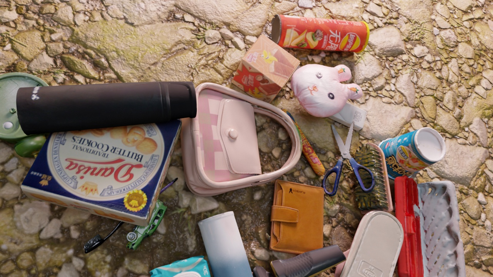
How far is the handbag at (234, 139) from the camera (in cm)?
66.2
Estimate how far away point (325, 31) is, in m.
0.755
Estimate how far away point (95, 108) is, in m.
0.510
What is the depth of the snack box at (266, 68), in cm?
70.8
